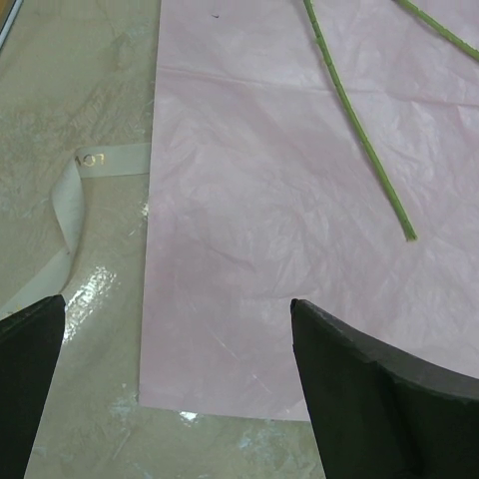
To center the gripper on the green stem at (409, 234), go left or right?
right
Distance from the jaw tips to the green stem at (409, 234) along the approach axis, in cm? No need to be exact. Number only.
14
